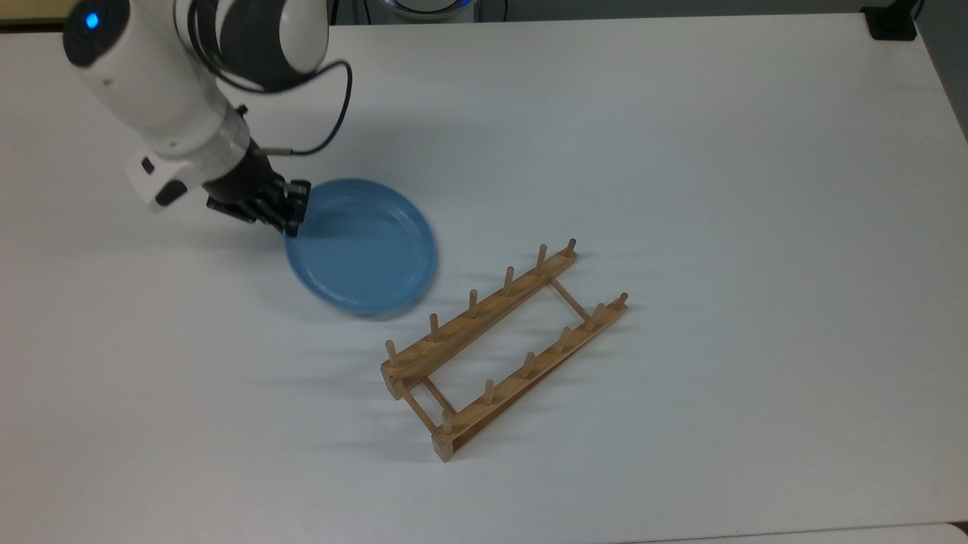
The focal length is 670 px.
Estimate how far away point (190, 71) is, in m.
0.600
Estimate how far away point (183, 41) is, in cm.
61.0
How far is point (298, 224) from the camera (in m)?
0.856
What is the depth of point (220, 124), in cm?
65.1
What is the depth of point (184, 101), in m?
0.601
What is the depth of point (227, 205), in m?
0.803
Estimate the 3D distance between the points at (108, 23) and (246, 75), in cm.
11.1
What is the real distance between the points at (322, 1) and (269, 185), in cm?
22.8
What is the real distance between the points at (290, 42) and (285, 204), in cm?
28.0
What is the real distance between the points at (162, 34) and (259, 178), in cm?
19.0
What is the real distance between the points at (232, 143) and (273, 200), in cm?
12.1
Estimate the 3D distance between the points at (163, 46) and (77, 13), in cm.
6.9
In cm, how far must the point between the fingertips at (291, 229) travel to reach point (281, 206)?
5.1
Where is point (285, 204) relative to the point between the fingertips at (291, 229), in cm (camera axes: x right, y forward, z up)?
0.6, -4.6, 2.8
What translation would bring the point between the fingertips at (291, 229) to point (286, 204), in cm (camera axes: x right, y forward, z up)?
0.7, -4.6, 2.8
